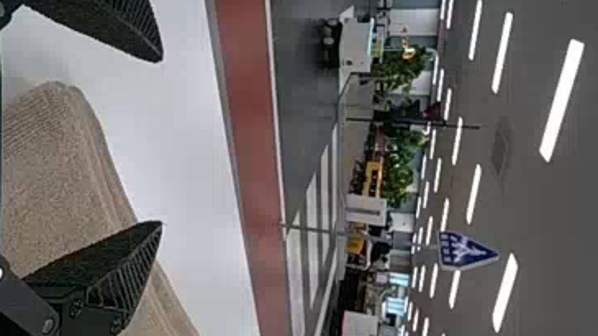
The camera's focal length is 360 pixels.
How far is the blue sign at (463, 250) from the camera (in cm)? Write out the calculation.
Real span ~ 47.0 cm
Edges: (439, 250), (495, 250)
Span in the image = 495 - 439 = 56 px
Depth = focal length * real span / span in the image = 360 * 47.0 / 56 = 302.1 cm
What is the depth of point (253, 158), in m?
2.878
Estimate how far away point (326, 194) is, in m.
6.149
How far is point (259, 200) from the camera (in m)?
3.149
